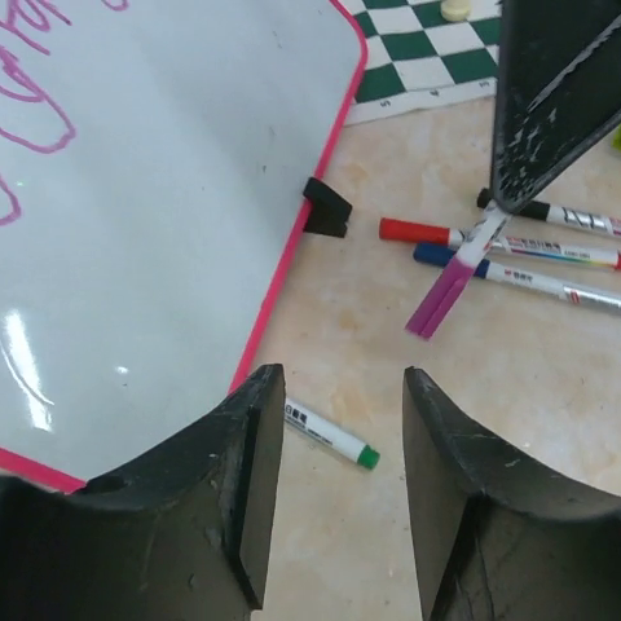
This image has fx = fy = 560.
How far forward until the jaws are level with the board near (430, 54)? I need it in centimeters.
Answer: 34.2 centimeters
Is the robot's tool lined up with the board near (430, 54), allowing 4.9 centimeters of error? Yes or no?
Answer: no
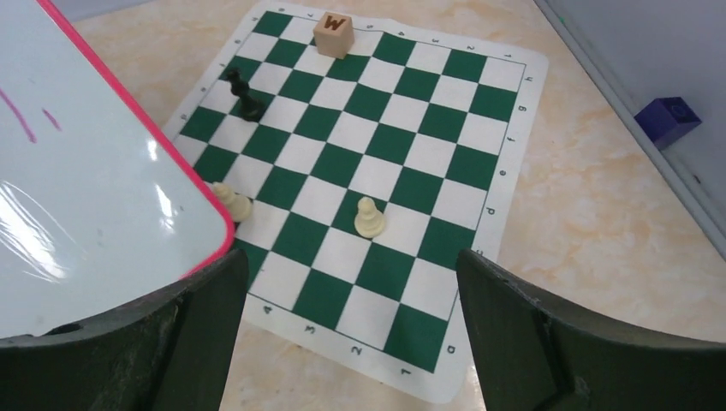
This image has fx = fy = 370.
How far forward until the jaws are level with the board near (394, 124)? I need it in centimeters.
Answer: 20.0 centimeters
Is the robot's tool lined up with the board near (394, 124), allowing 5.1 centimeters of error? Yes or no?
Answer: no
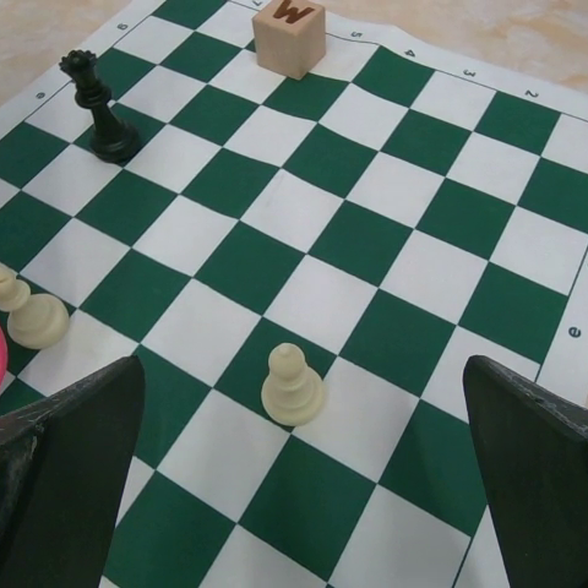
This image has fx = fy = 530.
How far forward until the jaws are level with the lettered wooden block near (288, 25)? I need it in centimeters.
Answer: 21.6 centimeters
